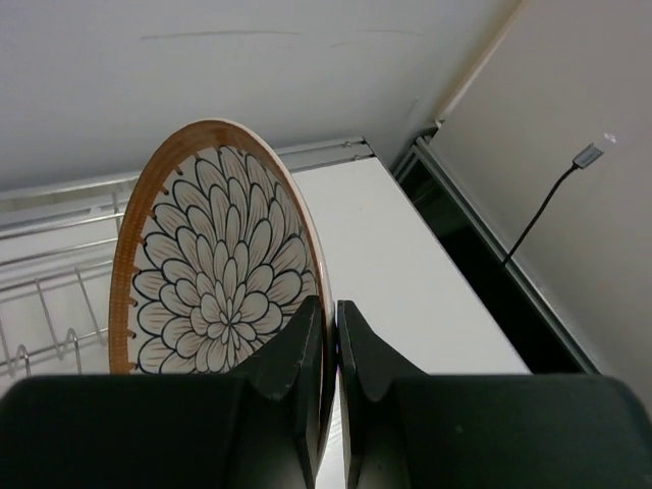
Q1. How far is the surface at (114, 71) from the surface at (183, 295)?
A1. Approximately 27.2 centimetres

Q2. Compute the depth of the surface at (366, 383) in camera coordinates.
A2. Approximately 7.2 centimetres

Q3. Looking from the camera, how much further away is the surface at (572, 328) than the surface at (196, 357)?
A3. Approximately 44.3 centimetres

